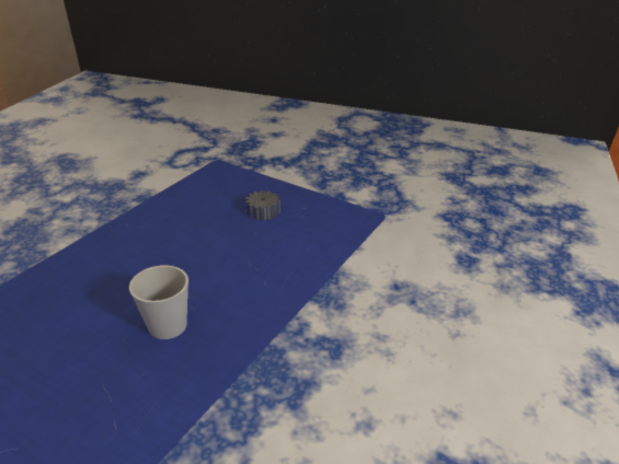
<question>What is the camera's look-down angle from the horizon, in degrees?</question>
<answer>34°</answer>
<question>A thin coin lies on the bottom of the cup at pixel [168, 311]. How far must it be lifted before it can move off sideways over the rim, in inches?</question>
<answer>1.8 inches</answer>
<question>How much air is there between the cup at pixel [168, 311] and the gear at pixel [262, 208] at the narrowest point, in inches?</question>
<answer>7.2 inches</answer>
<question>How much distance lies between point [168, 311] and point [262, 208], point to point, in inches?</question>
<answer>8.8 inches</answer>
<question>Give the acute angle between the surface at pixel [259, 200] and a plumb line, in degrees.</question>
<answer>90°</answer>
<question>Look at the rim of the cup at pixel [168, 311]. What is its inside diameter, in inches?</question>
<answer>1.9 inches</answer>
